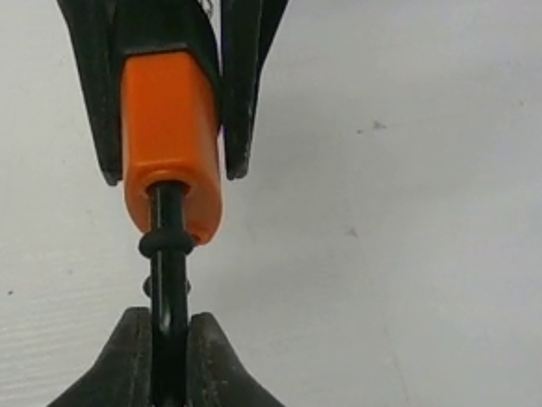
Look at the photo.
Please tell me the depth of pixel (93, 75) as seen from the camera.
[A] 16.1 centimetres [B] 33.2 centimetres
A
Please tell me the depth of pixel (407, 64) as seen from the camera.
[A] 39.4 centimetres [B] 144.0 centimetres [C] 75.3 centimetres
A
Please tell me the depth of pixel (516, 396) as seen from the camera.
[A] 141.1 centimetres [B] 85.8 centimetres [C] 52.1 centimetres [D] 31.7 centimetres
D
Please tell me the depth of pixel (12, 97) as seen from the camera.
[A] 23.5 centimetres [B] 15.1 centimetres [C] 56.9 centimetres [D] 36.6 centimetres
D
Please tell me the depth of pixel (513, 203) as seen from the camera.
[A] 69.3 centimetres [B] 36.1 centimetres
B
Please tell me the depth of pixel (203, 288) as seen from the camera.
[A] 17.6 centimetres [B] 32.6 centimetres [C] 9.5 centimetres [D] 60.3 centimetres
B
